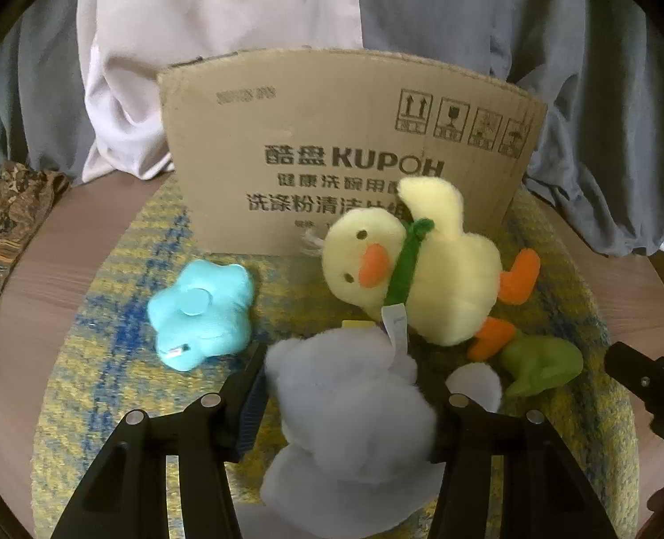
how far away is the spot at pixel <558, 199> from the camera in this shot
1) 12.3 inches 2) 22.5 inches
1) 12.3 inches
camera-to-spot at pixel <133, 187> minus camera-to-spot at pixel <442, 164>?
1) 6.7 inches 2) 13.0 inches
1) 6.7 inches
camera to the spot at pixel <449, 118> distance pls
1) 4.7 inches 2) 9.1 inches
1) 4.7 inches
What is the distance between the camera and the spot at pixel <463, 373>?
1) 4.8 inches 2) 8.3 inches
1) 4.8 inches
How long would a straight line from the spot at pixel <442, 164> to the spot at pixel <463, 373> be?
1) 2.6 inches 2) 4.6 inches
2) 4.6 inches
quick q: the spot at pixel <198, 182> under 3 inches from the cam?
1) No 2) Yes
1) No
